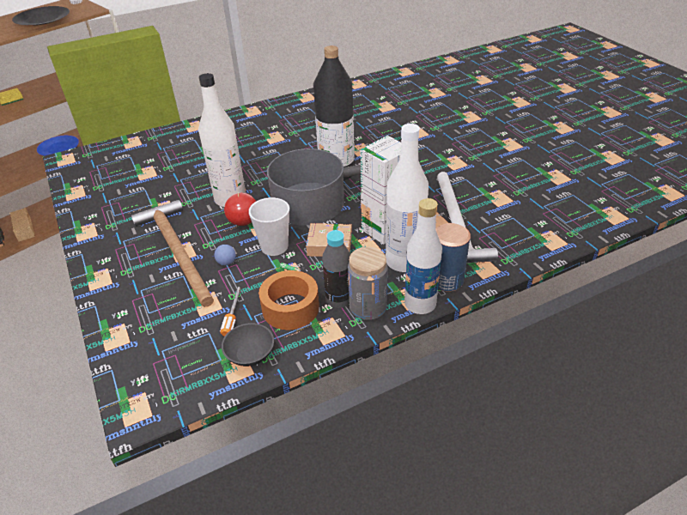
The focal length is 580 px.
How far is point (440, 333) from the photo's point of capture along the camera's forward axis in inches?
84.67

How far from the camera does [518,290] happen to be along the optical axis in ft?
3.75

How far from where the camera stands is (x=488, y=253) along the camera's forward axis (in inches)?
45.63

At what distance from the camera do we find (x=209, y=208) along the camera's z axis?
1346 mm

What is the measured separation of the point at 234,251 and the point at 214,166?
0.719ft

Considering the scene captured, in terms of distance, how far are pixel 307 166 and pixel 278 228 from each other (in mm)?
270

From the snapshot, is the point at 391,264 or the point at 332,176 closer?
the point at 391,264

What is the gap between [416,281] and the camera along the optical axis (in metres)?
1.02

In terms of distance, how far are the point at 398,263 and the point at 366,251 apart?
149 mm

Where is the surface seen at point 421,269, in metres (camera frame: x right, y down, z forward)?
(0.134, 0.020, 1.002)

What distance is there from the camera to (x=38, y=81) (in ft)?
8.39

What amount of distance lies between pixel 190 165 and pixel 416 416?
101.7 centimetres

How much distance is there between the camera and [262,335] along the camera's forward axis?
102.9 centimetres

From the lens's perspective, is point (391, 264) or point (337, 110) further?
point (337, 110)

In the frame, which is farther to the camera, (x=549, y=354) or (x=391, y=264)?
(x=391, y=264)

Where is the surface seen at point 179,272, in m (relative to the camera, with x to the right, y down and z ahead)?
(-0.334, 0.031, 1.184)

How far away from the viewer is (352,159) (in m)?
1.40
